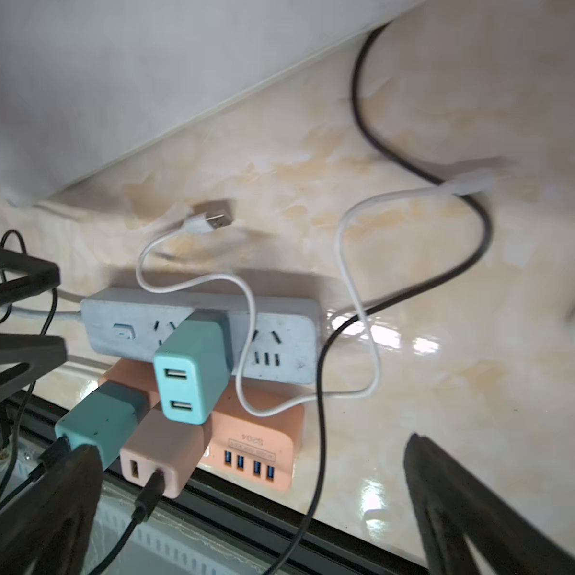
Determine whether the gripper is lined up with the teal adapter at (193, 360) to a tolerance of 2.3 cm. No.
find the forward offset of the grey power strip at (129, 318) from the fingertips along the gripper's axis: That'd be 12.7 cm.
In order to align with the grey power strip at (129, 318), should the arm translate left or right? The answer is left.
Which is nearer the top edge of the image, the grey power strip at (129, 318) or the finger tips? The grey power strip at (129, 318) is closer to the top edge than the finger tips.
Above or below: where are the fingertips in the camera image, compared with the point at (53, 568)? In the camera image, the fingertips are above the point at (53, 568).
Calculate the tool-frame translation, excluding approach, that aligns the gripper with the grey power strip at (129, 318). Go 8.8 cm left and 3.6 cm down.
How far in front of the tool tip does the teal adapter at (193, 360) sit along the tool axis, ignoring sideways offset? Approx. 6.5 cm.
